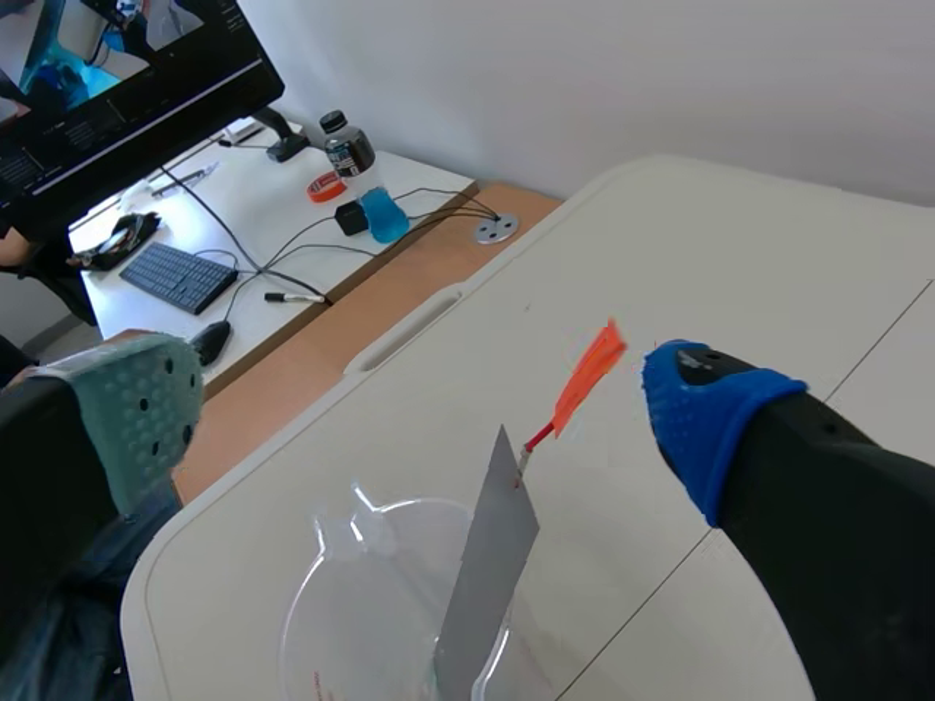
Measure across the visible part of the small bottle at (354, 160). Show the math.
True size ≈ 23.4 cm
Edge pixels: (330, 112), (394, 240)
Size in the image = √((394 - 330)² + (240 - 112)²) = 143 px
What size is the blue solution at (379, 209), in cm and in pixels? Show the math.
True size ≈ 9.8 cm
Edge pixels: (369, 191), (398, 240)
Size in the image = √((398 - 369)² + (240 - 191)²) = 57 px
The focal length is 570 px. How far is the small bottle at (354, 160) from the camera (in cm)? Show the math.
Distance from the camera = focal length · true size / size in the image = 570 · 23.4 / 143 = 93.3 cm
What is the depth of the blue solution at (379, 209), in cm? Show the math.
Distance from the camera = focal length · true size / size in the image = 570 · 9.8 / 57 = 98.0 cm
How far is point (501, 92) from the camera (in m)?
0.858
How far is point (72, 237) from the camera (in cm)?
161.3
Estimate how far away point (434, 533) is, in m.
0.328
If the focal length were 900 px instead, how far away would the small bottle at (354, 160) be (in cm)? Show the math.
Distance from the camera = focal length · true size / size in the image = 900 · 23.4 / 143 = 147.3 cm
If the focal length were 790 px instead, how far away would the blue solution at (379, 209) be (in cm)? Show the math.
Distance from the camera = focal length · true size / size in the image = 790 · 9.8 / 57 = 135.8 cm
